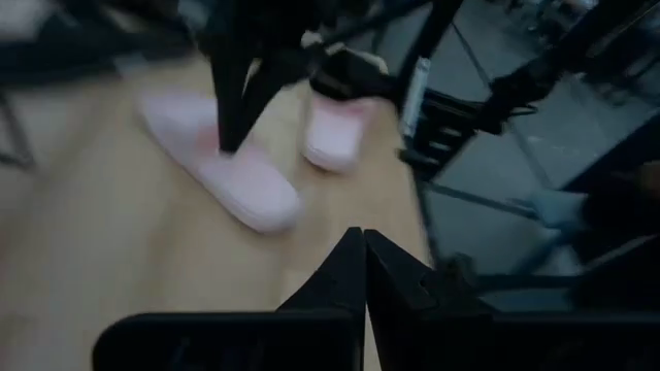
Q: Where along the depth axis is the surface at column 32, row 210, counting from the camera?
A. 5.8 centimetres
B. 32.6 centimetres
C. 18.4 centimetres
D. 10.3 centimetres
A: B
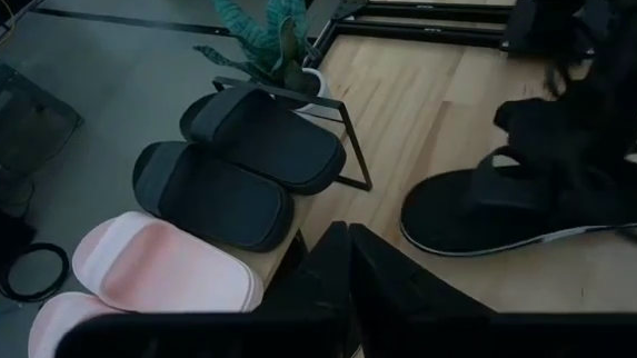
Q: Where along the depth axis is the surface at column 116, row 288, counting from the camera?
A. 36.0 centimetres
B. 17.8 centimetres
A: A
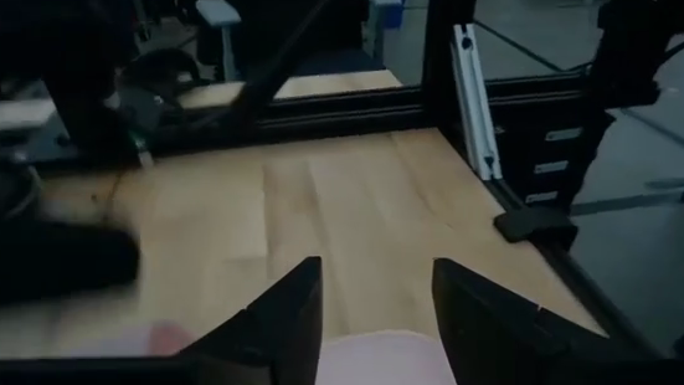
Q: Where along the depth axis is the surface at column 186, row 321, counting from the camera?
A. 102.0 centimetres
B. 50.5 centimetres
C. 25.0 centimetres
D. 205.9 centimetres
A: C
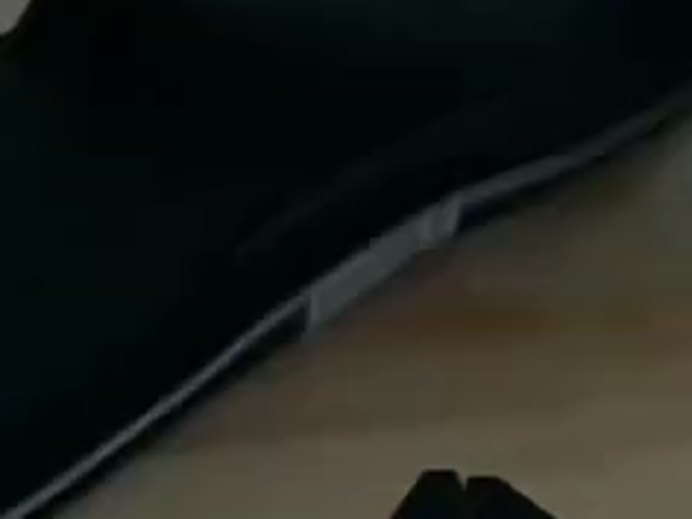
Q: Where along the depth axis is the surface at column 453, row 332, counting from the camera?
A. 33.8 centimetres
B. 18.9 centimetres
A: B
